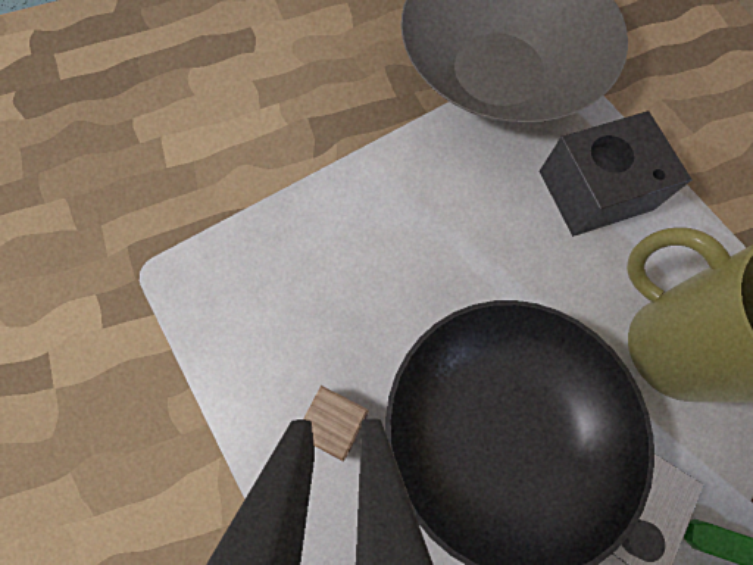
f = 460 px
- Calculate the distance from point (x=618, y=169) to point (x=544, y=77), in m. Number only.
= 0.110
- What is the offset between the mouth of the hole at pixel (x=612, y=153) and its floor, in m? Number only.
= 0.013
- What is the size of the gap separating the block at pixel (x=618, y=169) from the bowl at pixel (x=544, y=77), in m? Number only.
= 0.014
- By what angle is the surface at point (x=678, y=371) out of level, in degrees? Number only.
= 87
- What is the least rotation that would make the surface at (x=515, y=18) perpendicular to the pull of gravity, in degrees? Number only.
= 36
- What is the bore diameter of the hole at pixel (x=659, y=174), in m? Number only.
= 0.008
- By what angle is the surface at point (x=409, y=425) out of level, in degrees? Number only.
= 45
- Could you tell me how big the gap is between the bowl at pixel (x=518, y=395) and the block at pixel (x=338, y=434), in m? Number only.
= 0.012
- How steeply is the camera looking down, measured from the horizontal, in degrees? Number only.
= 72
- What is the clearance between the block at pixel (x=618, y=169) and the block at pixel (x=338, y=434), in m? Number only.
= 0.189
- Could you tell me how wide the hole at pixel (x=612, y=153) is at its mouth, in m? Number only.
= 0.028
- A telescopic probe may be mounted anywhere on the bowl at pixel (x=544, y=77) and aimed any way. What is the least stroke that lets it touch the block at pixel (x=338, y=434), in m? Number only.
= 0.204
